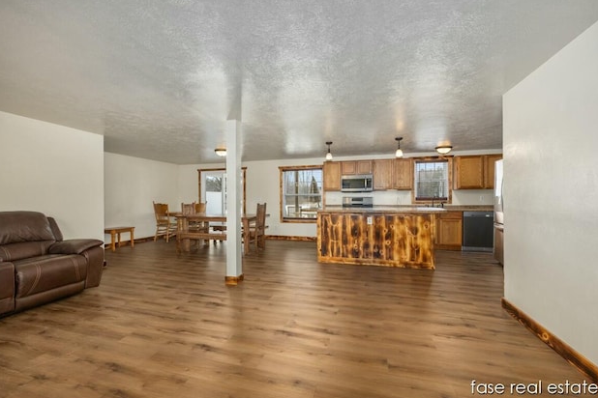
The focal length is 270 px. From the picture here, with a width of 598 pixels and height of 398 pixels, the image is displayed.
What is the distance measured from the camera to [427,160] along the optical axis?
655cm

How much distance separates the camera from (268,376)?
1.76 meters

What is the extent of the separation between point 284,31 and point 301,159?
231 inches

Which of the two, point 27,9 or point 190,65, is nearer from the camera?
point 27,9

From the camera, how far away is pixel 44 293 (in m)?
2.90

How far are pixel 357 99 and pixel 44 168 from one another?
4.60 metres

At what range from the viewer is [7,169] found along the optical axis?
366 cm

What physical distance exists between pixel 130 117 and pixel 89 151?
5.26 ft

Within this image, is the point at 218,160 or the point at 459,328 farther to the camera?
the point at 218,160

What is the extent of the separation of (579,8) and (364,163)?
5.28m

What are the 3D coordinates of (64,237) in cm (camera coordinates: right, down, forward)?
(-370, 61, 431)

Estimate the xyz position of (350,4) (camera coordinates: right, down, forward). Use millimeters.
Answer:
(288, -1081, 1528)

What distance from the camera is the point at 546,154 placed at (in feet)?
7.36

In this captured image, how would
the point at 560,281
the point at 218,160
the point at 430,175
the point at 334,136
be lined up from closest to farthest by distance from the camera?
the point at 560,281
the point at 334,136
the point at 430,175
the point at 218,160

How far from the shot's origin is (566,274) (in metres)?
2.00

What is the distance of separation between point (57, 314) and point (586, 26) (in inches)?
194

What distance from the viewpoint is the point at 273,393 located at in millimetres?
1598

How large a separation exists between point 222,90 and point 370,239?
334 centimetres

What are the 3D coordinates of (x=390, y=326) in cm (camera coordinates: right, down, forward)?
(82, 114, 244)

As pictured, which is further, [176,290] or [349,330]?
[176,290]

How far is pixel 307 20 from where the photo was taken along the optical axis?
1.68 m

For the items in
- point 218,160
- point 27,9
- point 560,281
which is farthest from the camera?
point 218,160

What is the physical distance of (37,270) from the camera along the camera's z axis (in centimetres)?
281
